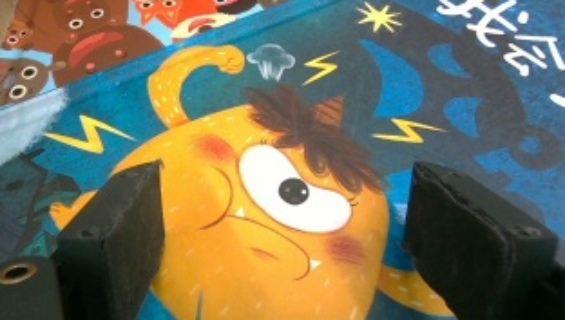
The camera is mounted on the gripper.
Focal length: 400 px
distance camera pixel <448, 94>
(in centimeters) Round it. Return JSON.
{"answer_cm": 14}

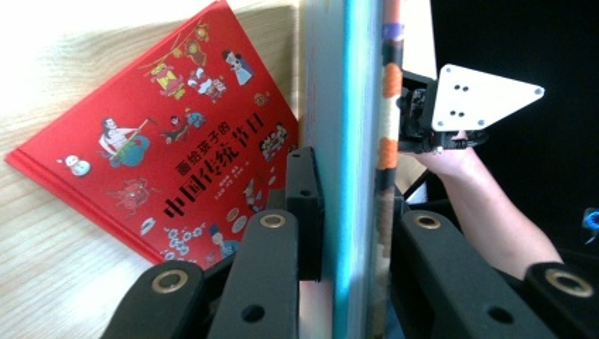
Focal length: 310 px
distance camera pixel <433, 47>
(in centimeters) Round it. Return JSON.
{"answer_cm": 49}

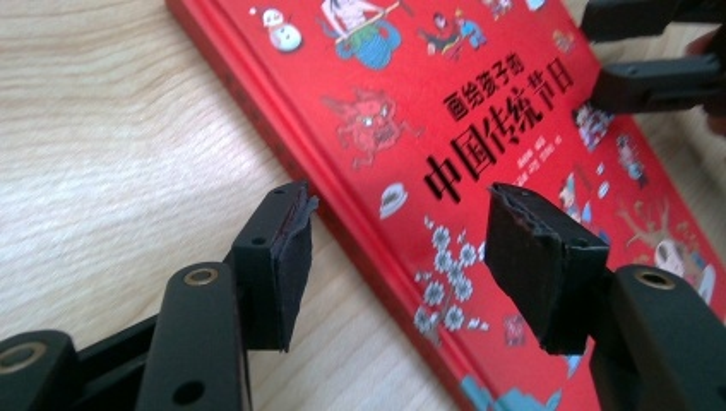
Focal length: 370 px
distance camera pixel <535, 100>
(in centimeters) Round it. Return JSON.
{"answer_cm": 16}

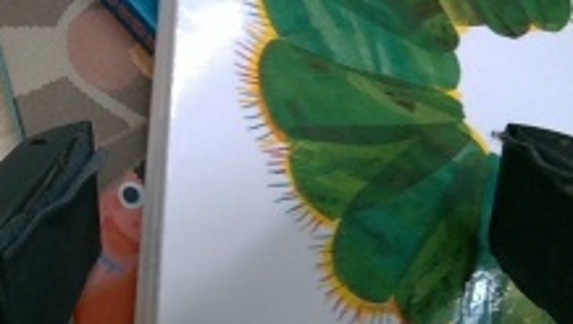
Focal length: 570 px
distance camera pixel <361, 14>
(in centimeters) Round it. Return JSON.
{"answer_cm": 11}

